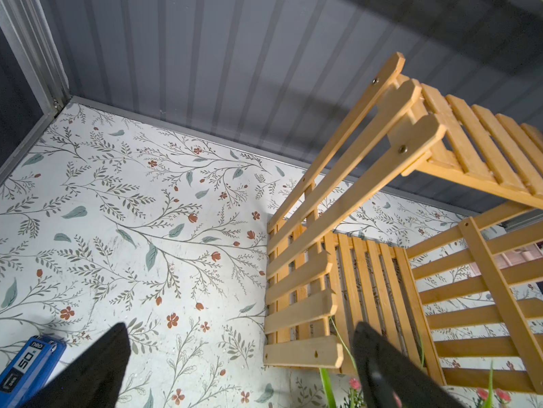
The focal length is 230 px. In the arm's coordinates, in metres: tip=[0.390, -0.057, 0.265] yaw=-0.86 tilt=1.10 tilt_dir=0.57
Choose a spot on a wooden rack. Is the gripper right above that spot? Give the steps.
Wooden rack: pixel (496, 157)
Where the gripper would land: (187, 361)
Error right in the picture ≈ 0.190 m
Error up in the picture ≈ 0.111 m
Picture right, in the arm's axes = (cos(yaw), sin(yaw)) = (cos(-0.86), sin(-0.86)) = (0.652, -0.758)
Picture up, in the arm's axes = (-sin(yaw), cos(yaw)) = (0.758, 0.652)
Move = error right * picture right + error up * picture up = 0.190 * (0.652, -0.758) + 0.111 * (0.758, 0.652) = (0.208, -0.072) m
Goal = tip + move = (0.390, -0.057) + (0.208, -0.072) = (0.598, -0.129) m
Length of the move = sqrt(0.208^2 + (-0.072)^2) = 0.220 m
Lined up (within 0.02 m)? 0.220 >= 0.02, so no
